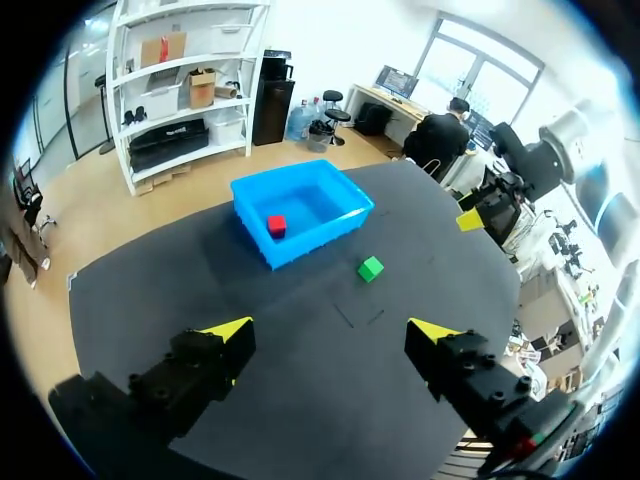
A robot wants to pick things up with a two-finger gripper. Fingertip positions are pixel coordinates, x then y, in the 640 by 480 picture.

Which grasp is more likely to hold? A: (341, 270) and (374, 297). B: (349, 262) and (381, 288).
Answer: B

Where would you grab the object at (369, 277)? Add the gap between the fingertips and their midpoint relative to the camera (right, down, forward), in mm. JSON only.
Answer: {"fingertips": [[363, 253], [377, 292]], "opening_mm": 83, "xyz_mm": [75, 50, 380]}

